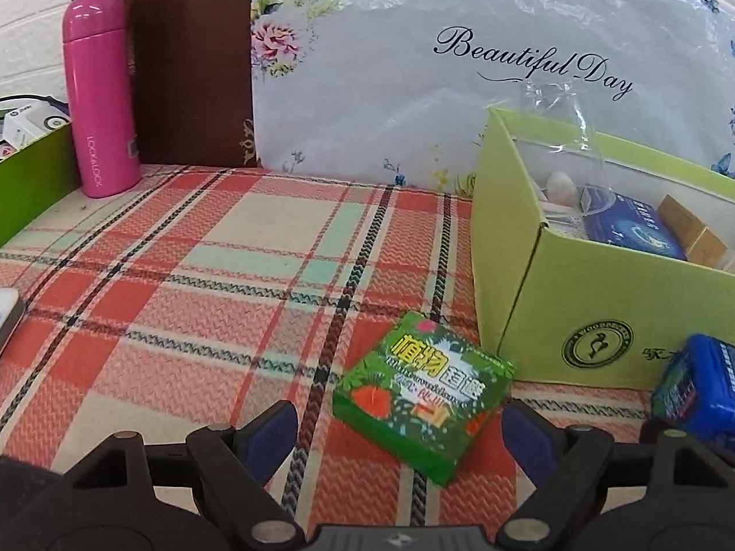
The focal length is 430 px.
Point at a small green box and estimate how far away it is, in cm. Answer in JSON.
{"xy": [424, 397], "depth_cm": 17.6}
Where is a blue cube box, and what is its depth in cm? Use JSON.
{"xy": [720, 401], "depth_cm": 14.0}
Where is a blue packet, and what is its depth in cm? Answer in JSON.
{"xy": [631, 226], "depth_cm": 22.4}
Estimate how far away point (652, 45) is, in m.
0.271
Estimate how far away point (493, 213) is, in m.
0.236
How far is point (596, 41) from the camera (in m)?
0.280
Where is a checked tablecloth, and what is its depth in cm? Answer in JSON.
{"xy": [186, 286], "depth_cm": 23.5}
